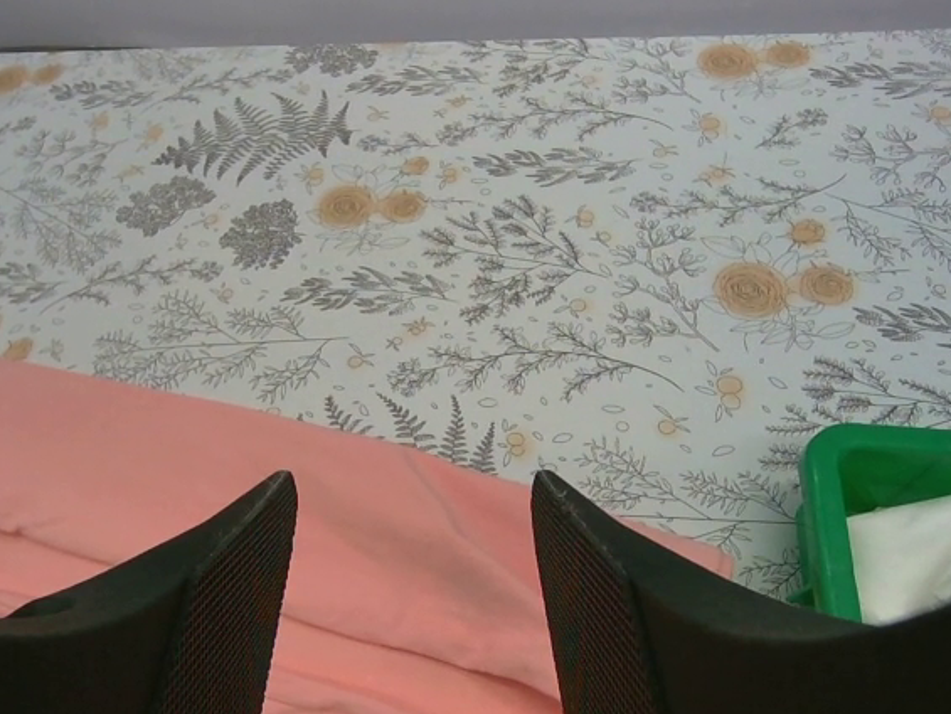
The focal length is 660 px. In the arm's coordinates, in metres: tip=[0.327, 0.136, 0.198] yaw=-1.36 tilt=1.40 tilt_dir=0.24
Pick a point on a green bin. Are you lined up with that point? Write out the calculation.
Green bin: at (872, 458)
Going straight down, the gripper lands at: (476, 635)
Error right in the image ≈ 0.165 m
Error up in the image ≈ 0.056 m
Image right, in the arm's axes = (cos(yaw), sin(yaw)) = (cos(-1.36), sin(-1.36)) = (0.209, -0.978)
Image up, in the arm's axes = (-sin(yaw), cos(yaw)) = (0.978, 0.209)
Move = error right * image right + error up * image up = 0.165 * (0.209, -0.978) + 0.056 * (0.978, 0.209) = (0.089, -0.150) m
Goal = tip + move = (0.327, 0.136) + (0.089, -0.150) = (0.416, -0.014) m
Length of the move = sqrt(0.089^2 + (-0.150)^2) = 0.174 m
Lined up (within 0.02 m)? 0.174 >= 0.02, so no
